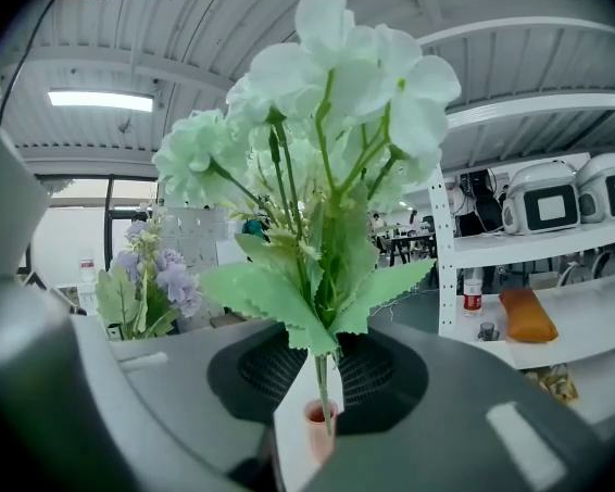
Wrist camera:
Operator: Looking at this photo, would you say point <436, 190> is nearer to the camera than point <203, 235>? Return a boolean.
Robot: true
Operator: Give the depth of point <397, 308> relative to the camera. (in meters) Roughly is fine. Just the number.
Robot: 1.6
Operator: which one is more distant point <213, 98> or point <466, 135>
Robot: point <213, 98>
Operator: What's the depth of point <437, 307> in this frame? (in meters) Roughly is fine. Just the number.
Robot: 1.3
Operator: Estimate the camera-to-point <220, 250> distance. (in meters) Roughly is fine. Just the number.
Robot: 2.7
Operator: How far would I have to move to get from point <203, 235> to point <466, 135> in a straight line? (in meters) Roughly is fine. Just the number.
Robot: 3.1
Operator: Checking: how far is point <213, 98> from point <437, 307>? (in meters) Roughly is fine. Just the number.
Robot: 3.4
